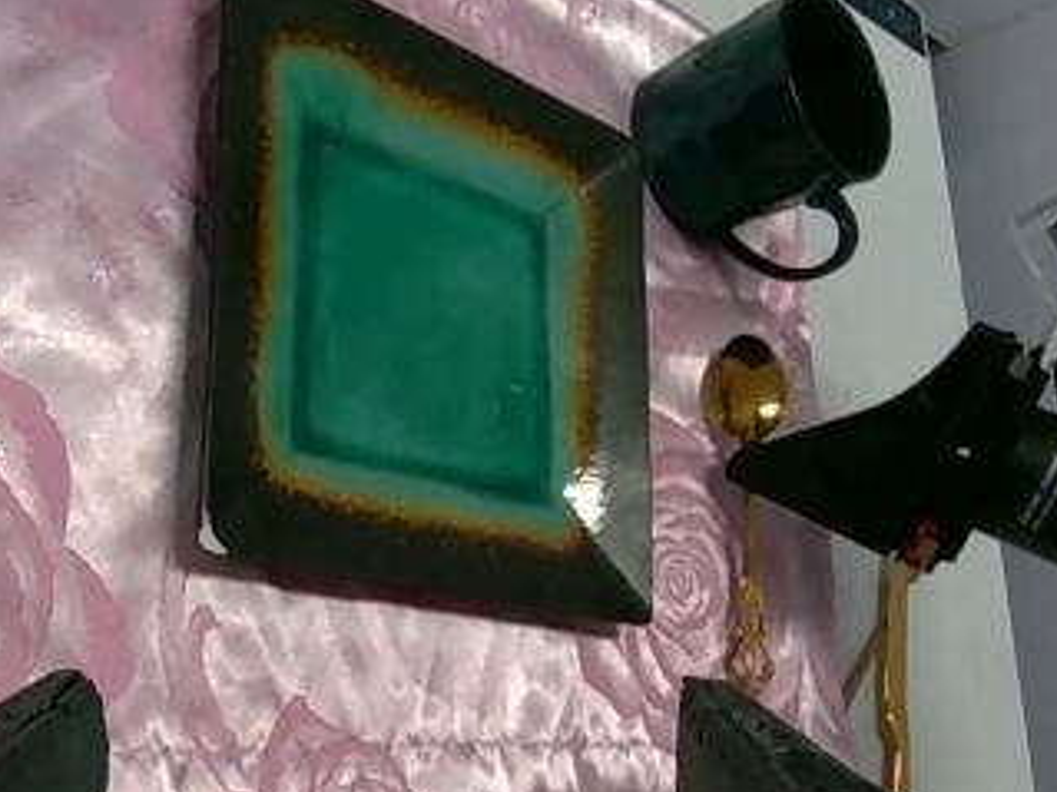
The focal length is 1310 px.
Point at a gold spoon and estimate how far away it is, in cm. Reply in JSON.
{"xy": [747, 382], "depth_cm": 59.2}
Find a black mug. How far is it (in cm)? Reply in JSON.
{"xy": [770, 117], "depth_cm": 54.7}
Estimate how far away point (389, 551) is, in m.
0.434
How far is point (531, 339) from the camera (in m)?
0.510
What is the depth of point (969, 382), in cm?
51.1
